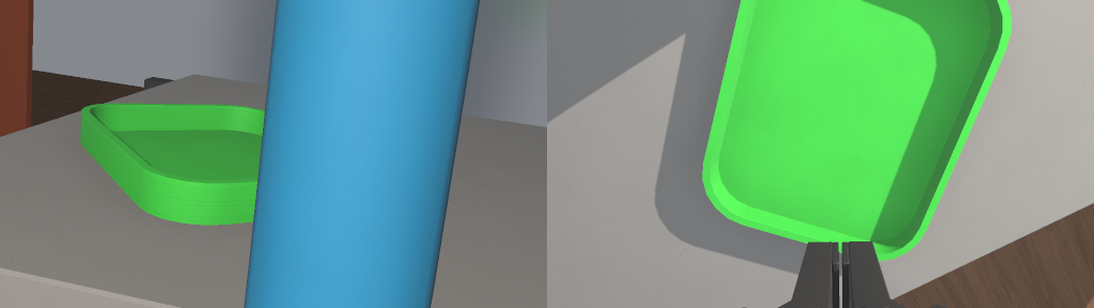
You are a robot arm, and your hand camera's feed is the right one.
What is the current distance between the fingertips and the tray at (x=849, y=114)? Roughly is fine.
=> 10 inches
